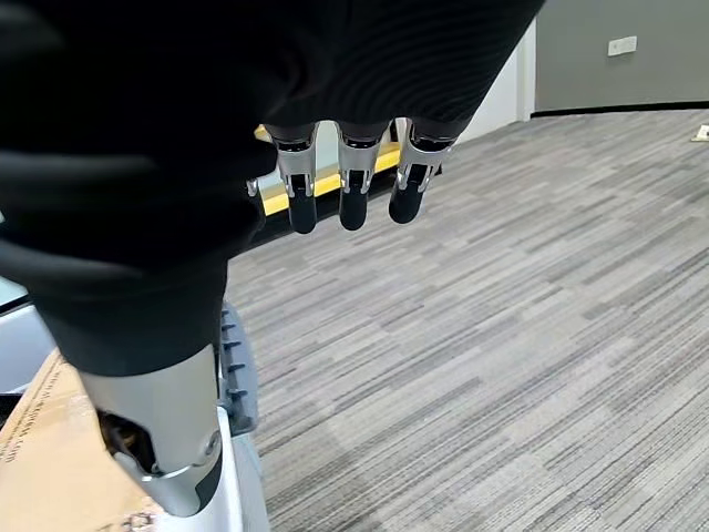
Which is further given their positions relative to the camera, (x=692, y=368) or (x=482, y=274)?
(x=482, y=274)

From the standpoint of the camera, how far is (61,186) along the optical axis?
0.143ft

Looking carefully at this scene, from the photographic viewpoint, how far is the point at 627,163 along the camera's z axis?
1.285m

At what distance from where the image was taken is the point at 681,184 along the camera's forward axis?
3.484 feet

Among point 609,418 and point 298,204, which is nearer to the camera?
point 298,204

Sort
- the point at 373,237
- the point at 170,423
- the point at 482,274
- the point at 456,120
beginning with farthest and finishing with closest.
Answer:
the point at 373,237 > the point at 482,274 > the point at 456,120 > the point at 170,423

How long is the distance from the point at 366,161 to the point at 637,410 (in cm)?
63.8

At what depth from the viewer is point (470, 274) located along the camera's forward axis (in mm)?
967

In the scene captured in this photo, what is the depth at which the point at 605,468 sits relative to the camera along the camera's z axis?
0.483 metres

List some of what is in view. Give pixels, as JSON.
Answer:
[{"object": "small white plate", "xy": [623, 45]}, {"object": "grey wall", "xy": [620, 79]}]

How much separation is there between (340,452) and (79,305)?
2.068 ft

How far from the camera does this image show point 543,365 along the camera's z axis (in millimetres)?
653

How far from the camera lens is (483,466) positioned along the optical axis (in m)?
0.528

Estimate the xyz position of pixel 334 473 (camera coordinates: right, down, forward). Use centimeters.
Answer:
(-0.6, 31.6, 58.1)

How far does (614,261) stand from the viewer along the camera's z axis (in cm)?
85.9

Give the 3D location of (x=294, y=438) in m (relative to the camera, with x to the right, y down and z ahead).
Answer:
(-0.082, 0.294, 0.663)

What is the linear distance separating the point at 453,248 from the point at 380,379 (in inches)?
22.07

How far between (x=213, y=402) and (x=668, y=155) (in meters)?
1.752
